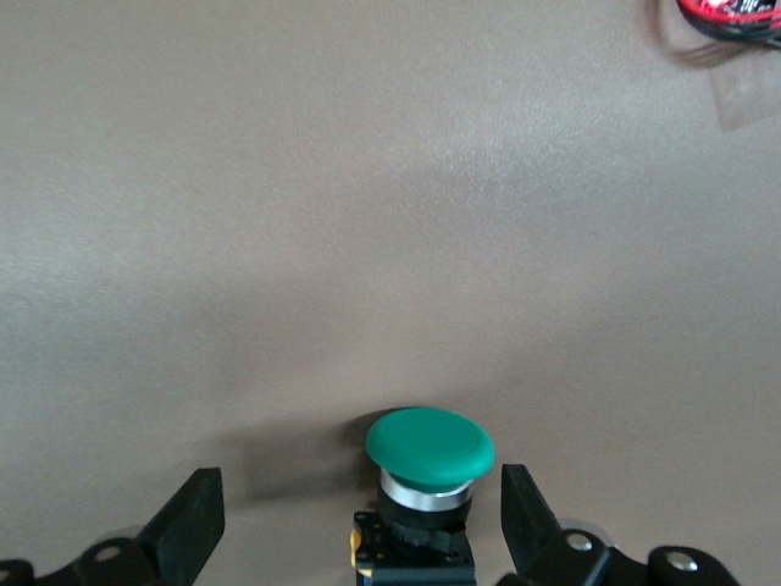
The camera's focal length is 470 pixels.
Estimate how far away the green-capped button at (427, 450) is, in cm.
14.2
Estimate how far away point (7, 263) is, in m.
0.14
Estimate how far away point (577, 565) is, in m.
0.10
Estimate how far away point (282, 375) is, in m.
0.15
